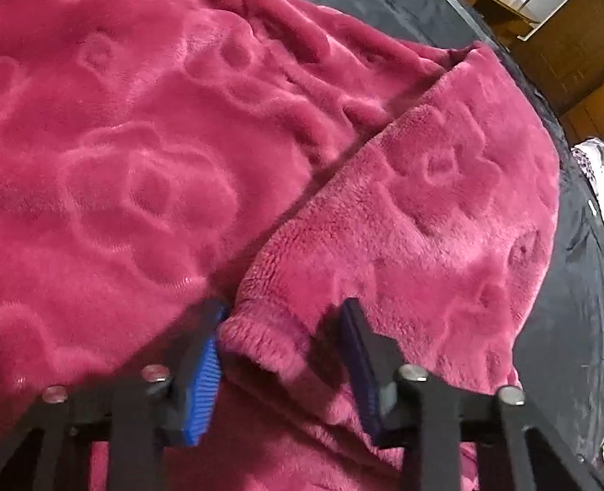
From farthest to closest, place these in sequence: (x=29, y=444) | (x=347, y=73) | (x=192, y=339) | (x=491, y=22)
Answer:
1. (x=491, y=22)
2. (x=347, y=73)
3. (x=192, y=339)
4. (x=29, y=444)

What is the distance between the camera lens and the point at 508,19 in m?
1.546

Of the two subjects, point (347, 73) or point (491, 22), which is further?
point (491, 22)

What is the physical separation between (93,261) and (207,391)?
0.204 ft

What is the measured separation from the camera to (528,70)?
2.632 metres

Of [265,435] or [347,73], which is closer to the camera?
[265,435]

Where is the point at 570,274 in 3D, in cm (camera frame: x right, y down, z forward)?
(28.7, 3.7, 28.4)

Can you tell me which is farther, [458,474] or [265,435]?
[265,435]

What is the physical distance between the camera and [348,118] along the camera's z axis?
6.77 inches

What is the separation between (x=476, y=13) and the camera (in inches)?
16.72

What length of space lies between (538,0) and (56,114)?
11.921 ft

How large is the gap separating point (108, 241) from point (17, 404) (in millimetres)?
72

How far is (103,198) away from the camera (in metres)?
0.111

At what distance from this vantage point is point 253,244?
13.4 centimetres

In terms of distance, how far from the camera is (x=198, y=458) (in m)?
0.102

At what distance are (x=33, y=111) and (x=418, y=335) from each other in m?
0.185

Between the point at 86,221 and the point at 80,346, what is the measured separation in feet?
0.150

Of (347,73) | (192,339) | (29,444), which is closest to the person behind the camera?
(29,444)

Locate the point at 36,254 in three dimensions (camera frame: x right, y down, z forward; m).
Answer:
(-0.095, 0.005, 0.097)

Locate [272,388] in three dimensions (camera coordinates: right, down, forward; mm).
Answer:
(-10, 51, 114)

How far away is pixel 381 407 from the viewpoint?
77 millimetres

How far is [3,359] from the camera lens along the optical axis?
0.263ft

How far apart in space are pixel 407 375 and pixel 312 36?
6.89 inches
